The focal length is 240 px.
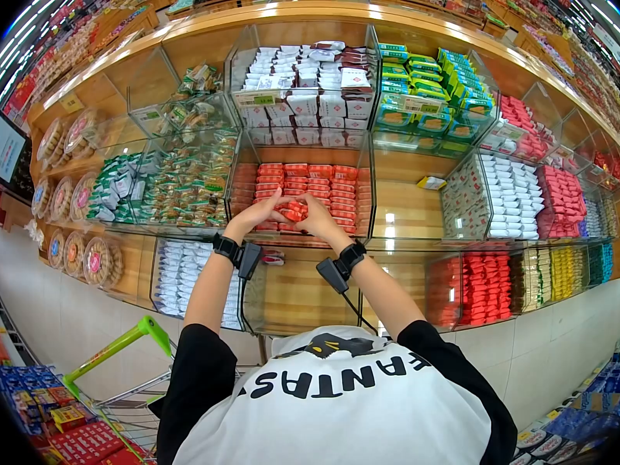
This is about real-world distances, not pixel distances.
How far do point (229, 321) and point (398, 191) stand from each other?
640 mm

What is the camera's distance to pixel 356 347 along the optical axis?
0.323 metres

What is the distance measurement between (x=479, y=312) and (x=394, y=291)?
1.600 ft

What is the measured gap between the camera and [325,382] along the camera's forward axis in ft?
0.733

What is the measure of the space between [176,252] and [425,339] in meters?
0.677

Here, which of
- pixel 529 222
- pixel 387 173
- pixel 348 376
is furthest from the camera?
pixel 387 173

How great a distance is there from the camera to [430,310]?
0.722 metres

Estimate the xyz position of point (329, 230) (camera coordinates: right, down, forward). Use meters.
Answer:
(0.037, -0.003, 0.449)

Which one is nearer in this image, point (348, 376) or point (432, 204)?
point (348, 376)

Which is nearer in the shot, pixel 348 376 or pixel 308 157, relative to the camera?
pixel 348 376

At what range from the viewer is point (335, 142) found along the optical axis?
55.0 cm

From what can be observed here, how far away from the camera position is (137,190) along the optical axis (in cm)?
56.7

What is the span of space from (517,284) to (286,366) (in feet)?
2.695

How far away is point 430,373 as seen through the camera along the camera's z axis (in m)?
0.205

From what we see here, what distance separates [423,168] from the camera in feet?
2.422

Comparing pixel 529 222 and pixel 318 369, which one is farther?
pixel 529 222

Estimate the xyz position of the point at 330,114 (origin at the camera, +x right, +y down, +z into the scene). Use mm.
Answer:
(43, -250, 461)

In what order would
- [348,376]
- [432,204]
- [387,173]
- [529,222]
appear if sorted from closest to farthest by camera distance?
[348,376], [529,222], [432,204], [387,173]

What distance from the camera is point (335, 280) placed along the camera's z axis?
423mm

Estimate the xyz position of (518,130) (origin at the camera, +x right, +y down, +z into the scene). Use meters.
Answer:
(0.517, -0.246, 0.377)

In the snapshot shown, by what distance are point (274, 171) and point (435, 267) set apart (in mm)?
618

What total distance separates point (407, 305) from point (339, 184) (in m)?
0.421

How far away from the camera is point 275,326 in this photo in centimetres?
79.0
